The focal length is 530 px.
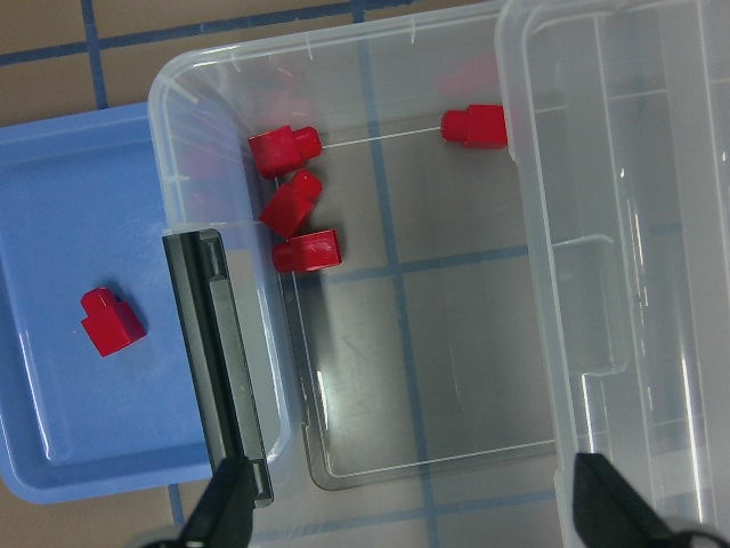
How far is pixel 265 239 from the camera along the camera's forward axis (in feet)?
1.50

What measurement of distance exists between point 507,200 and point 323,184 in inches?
6.59

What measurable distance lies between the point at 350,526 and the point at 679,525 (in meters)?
0.28

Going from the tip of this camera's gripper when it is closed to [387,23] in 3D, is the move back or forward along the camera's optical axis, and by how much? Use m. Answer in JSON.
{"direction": "forward", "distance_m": 0.145}

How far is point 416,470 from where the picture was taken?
50.1 centimetres

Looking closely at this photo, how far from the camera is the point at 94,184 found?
0.48 meters

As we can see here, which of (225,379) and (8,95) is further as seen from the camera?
(8,95)

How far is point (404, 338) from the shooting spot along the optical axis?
1.612 ft

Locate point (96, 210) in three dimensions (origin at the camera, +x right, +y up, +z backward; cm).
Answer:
(-24.6, 5.9, -47.9)

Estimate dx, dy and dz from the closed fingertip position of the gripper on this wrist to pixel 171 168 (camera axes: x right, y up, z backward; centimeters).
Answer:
(-12.9, 12.2, -15.5)

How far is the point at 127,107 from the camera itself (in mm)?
445

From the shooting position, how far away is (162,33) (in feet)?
1.54

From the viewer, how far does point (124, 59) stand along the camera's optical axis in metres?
0.47

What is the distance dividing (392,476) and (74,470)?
29.7 centimetres

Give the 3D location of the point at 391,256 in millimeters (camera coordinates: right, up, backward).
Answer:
(22, 18, -485)

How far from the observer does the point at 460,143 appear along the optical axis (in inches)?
18.78

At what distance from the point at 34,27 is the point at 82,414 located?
35.3cm

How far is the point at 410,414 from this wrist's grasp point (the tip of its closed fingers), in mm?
345

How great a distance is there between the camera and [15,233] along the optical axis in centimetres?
48.0

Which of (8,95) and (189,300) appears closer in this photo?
(189,300)

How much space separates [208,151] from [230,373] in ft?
0.51

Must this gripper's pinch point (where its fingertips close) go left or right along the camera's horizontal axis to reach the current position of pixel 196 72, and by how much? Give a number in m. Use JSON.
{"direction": "left", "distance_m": 0.114}

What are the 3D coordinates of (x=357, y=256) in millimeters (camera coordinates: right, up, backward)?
(-10, 18, -484)

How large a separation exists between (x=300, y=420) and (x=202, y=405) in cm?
18.9
